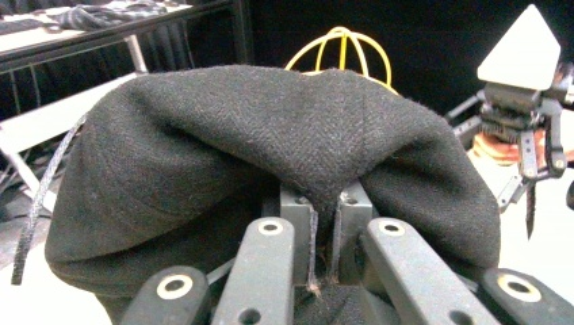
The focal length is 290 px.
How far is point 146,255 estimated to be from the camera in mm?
118

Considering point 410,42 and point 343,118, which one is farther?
point 410,42

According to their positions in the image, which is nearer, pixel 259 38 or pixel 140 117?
pixel 140 117

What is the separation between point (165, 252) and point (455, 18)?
1361mm

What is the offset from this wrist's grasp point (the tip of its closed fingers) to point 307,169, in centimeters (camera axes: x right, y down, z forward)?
(-0.4, -0.6, -3.4)

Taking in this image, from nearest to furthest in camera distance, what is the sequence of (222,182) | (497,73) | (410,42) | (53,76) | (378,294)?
(378,294), (222,182), (497,73), (410,42), (53,76)

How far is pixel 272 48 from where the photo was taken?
5.401 ft

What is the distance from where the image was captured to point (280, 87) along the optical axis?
9.4cm

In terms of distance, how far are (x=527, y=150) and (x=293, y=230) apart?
1.020 feet

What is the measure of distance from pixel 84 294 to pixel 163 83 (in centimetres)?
38.9

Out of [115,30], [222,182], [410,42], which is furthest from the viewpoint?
[410,42]

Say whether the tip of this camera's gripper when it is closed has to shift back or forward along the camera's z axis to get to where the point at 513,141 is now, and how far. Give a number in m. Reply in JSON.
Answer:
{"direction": "forward", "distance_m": 0.189}

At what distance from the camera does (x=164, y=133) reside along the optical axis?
90mm

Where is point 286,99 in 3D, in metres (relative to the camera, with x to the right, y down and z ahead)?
(0.000, -0.019, 0.090)

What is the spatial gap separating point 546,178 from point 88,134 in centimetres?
35.2

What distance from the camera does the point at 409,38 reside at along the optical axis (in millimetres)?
1250

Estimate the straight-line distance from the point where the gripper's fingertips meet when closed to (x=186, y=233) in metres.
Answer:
0.056

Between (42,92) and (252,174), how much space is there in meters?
1.875

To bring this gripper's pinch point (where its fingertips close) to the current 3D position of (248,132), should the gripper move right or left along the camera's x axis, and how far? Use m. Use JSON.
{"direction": "left", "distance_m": 0.020}

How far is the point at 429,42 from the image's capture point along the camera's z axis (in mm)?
1217

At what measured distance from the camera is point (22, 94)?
55.30 inches

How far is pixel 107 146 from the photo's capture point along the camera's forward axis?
9.0 centimetres

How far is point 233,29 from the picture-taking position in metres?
1.575

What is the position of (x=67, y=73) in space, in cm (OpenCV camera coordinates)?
(-115.4, -46.7, 152.7)

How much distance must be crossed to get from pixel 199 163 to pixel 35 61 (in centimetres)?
109.3

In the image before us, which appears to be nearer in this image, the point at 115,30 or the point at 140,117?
the point at 140,117

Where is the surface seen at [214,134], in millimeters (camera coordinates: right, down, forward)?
(-20, -8, 82)
